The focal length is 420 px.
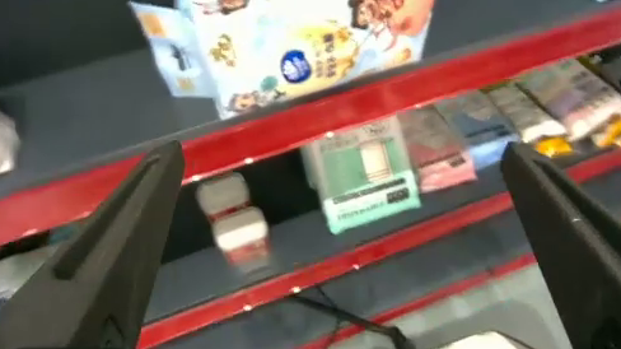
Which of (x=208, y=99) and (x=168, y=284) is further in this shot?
(x=168, y=284)

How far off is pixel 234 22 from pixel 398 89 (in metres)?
0.176

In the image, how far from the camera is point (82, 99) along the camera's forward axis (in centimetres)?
40.3

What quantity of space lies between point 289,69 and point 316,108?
5.5 centimetres

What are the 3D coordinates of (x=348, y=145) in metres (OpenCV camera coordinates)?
(0.063, -0.048, 0.703)

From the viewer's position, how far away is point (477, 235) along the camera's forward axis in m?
1.102

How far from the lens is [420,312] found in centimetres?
104.7

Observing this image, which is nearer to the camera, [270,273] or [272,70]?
[272,70]

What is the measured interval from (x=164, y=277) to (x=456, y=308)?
28.27 inches

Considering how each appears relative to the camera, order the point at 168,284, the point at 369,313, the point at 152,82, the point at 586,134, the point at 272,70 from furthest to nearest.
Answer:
the point at 369,313, the point at 586,134, the point at 168,284, the point at 152,82, the point at 272,70

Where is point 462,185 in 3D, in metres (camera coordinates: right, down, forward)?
(0.282, 0.020, 0.775)

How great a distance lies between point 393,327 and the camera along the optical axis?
102.1cm

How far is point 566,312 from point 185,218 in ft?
2.333

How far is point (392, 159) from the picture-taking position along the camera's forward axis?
2.386ft

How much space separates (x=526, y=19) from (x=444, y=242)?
2.530 ft

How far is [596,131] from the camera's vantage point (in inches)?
32.51

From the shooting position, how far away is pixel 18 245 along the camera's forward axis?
0.543 meters

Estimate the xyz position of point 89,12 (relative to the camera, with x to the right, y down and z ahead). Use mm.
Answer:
(-250, -184, 476)

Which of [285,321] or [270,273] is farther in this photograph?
[285,321]

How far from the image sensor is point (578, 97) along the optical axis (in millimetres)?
811

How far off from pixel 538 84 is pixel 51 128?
86.1cm

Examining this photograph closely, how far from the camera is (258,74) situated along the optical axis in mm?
340

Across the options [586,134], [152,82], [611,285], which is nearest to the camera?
[611,285]
